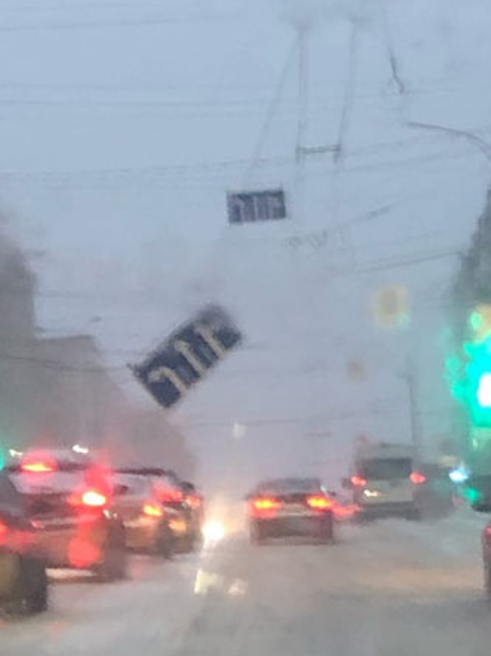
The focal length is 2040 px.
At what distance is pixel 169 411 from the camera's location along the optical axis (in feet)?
130

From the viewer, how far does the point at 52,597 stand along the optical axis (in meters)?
23.7

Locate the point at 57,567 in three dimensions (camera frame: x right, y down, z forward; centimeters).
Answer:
(-249, 316, 2698)

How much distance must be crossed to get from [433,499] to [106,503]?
4600 cm

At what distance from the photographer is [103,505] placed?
89.0 ft

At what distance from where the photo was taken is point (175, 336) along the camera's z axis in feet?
126

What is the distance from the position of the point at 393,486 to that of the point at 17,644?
55269 millimetres

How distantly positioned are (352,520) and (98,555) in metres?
48.0

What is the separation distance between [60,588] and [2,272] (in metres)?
51.0

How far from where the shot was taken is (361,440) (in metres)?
77.6

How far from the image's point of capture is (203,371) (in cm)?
3833

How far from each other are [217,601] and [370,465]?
51.2m

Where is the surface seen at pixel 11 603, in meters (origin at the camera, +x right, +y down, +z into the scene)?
(-2.31, 2.71, 20.12)

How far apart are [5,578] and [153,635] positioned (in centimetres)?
233

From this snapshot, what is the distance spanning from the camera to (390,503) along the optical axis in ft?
234

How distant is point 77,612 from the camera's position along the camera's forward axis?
2104 centimetres

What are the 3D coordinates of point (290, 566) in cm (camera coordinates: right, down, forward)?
(69, 367, 3159)

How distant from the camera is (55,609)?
2149 cm
